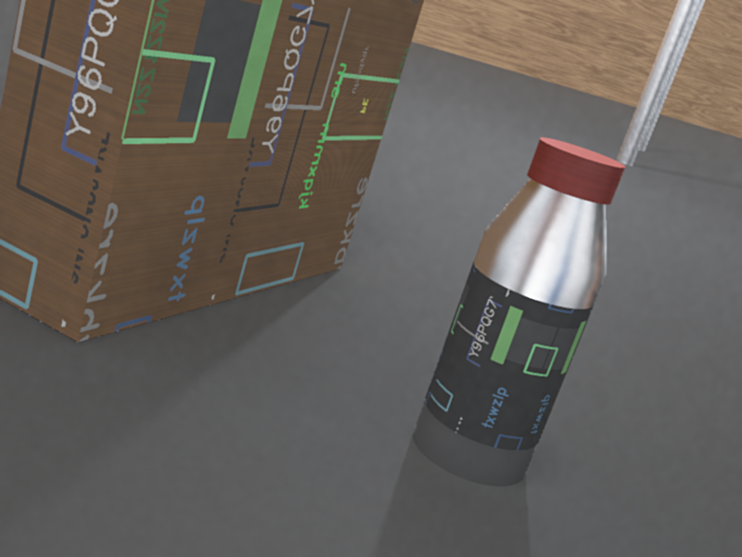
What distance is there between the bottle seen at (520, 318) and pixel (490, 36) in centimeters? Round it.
331 cm
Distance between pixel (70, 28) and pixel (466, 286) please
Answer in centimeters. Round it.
16 cm
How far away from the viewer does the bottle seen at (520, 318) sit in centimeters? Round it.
30 cm
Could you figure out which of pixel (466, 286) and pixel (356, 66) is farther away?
Pixel (356, 66)
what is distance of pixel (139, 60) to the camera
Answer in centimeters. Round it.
30 cm
